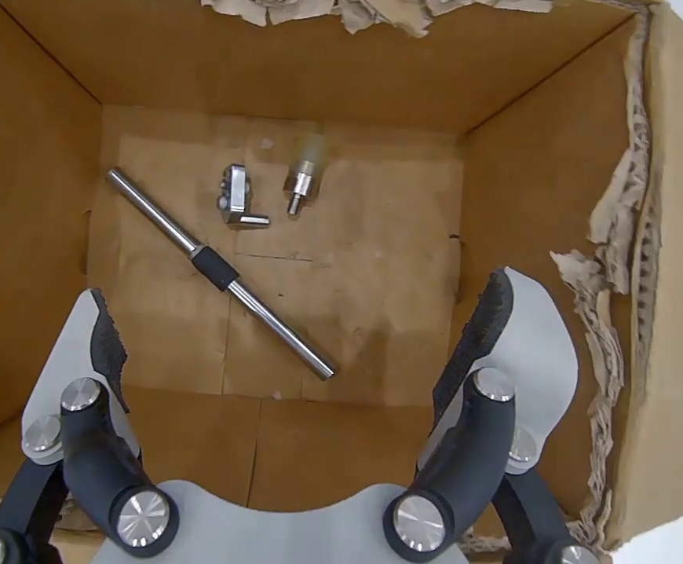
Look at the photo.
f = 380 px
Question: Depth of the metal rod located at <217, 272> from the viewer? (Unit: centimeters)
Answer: Roughly 26.7 cm.

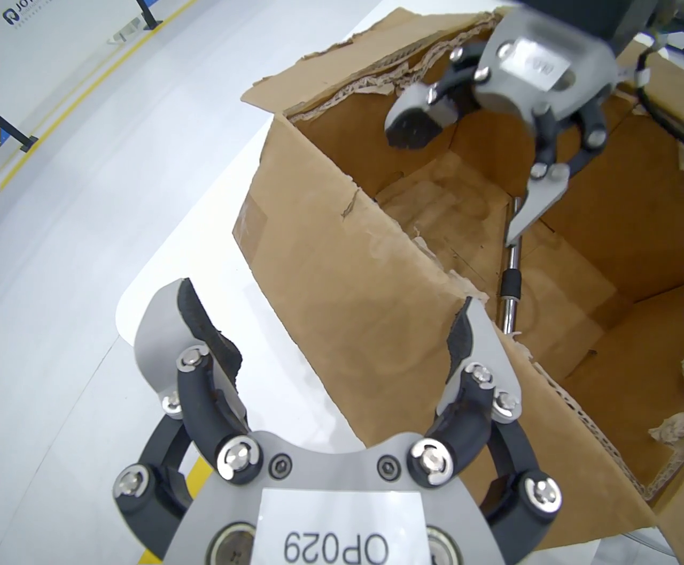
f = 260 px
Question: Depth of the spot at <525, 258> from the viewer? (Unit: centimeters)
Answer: Roughly 28.7 cm.

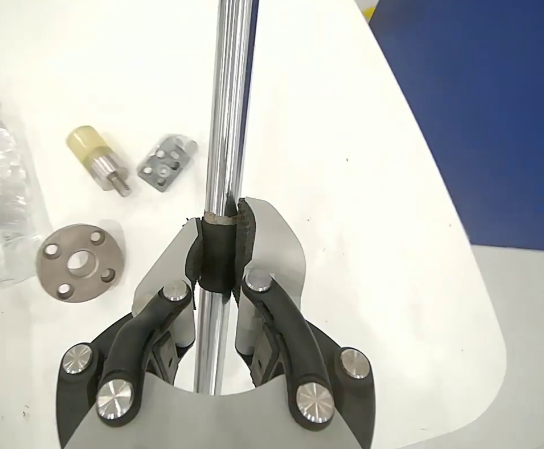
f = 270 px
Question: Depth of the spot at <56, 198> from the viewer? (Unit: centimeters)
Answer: Roughly 19.9 cm.

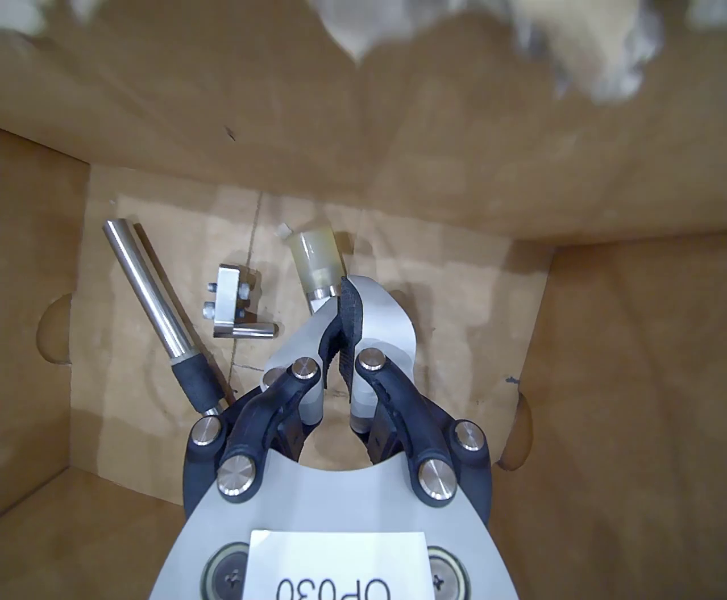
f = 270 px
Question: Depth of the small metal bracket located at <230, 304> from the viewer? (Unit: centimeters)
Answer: Roughly 13.9 cm.

